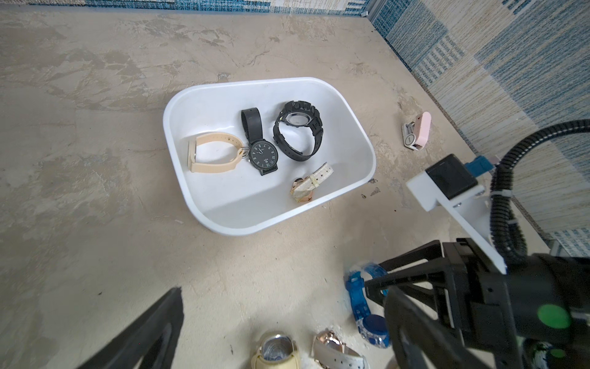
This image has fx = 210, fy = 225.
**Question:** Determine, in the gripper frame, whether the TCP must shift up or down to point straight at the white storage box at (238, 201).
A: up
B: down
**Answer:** B

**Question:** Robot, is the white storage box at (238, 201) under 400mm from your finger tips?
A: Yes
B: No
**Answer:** A

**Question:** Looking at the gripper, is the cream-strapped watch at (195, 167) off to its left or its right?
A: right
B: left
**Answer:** B

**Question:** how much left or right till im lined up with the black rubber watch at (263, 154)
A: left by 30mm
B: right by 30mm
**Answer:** A

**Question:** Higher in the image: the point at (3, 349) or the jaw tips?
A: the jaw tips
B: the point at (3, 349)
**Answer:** A

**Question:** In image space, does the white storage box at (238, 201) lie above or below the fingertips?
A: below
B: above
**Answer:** B

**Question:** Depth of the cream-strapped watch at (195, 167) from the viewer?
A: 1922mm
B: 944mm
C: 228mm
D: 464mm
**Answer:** C

